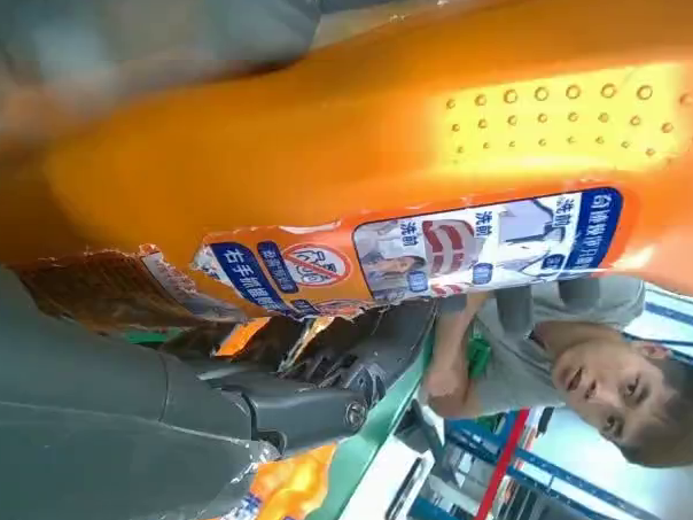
> how far between the surface at [426, 402] and the surface at [466, 397]
9.2 centimeters
> how far is the surface at [264, 509] from the surface at [308, 489] in real life
They're about 5.0 centimeters apart.
> The surface at [308, 489] and the surface at [466, 397]: which of them is farther from the lens?
The surface at [466, 397] is the farther one.
> How far is the surface at [264, 509] from where the picture was taken?
Maybe 46.3 centimeters.
> Say whether the surface at [426, 402] is located less than 67 centimeters from the camera that shot this. True or false?
false
